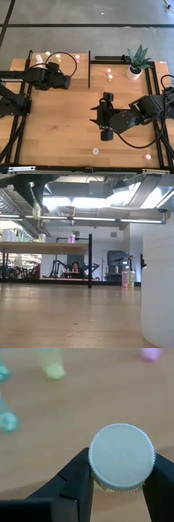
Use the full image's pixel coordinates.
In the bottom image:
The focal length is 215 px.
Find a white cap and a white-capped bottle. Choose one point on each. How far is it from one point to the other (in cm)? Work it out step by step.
White cap: pixel (96, 475), depth ≈ 8.6 cm
White-capped bottle: pixel (121, 458), depth ≈ 8.7 cm
Difference in the image plane ≈ 1.2 cm
Depth difference = 8.7 - 8.6 = 0.1 cm
Straight-line distance = √(difference in the image plane² + depth difference²) = √(1.2² + 0.1²) = 1.2 cm
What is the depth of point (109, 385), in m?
0.261
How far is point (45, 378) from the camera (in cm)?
27.0
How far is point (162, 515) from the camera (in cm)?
7.4
